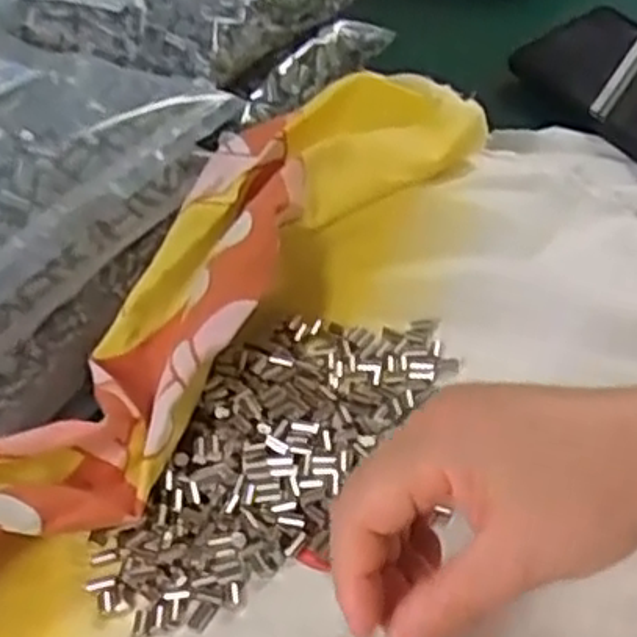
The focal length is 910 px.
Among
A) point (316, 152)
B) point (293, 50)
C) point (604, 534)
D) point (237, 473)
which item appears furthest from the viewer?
point (293, 50)

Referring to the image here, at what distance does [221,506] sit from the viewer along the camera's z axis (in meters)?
0.37

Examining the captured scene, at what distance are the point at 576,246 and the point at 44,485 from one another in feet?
0.85

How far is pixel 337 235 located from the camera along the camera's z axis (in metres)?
0.44

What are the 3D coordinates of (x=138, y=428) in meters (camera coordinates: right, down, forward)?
(-0.074, 0.046, 0.385)

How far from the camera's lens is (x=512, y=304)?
1.364 ft

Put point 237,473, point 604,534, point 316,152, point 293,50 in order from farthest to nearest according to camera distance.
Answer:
point 293,50 → point 316,152 → point 237,473 → point 604,534

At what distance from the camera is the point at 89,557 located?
0.36 metres

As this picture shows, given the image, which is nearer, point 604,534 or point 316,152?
point 604,534

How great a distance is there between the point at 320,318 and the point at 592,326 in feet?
0.42

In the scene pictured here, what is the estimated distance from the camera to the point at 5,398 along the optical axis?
1.300ft

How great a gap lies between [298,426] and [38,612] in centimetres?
12.5

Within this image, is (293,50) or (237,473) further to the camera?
(293,50)

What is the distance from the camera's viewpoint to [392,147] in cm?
44.4

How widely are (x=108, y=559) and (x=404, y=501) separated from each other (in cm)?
15.7

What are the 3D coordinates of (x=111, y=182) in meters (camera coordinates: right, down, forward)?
(-0.085, -0.055, 0.402)

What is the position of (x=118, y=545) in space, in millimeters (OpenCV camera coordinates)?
(-80, 92, 366)

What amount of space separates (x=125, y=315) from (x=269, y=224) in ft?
0.24

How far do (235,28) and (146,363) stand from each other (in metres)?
0.18

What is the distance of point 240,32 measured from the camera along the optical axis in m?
0.48

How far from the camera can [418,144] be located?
44.7 centimetres

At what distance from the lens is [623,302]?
40.0 centimetres

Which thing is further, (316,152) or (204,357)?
(316,152)
